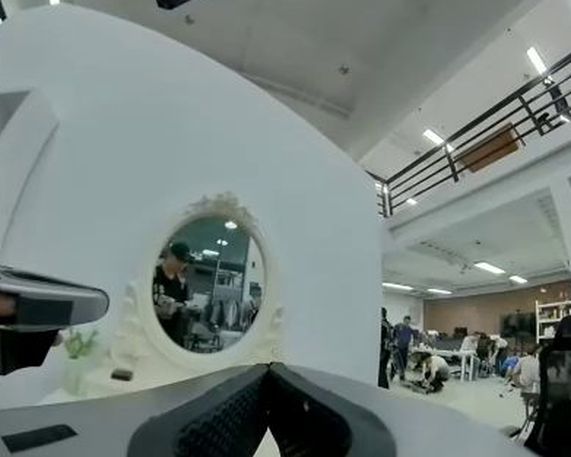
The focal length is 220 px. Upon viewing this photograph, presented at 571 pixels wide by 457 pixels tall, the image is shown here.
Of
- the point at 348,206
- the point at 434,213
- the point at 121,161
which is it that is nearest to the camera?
the point at 121,161

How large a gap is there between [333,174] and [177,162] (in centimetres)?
82.4

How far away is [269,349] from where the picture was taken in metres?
0.769

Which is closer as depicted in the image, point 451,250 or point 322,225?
point 322,225

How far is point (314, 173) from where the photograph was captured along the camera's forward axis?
1192mm

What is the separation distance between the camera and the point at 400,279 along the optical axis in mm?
4713

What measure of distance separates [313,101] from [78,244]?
5090 mm

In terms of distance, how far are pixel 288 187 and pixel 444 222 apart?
252.9 cm

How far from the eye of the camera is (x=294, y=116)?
1309 millimetres

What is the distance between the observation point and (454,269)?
3969 millimetres

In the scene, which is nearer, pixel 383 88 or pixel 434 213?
pixel 434 213

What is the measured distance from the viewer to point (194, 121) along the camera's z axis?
996 millimetres

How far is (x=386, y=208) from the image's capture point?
3619mm

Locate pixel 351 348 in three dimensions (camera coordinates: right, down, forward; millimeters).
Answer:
(322, 557, 936)

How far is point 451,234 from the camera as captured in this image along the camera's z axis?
287.6 centimetres

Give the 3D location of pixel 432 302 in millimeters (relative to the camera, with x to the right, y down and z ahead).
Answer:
(3839, 1802, 4970)

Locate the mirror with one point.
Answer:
[208,282]

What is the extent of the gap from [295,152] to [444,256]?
153.28 inches
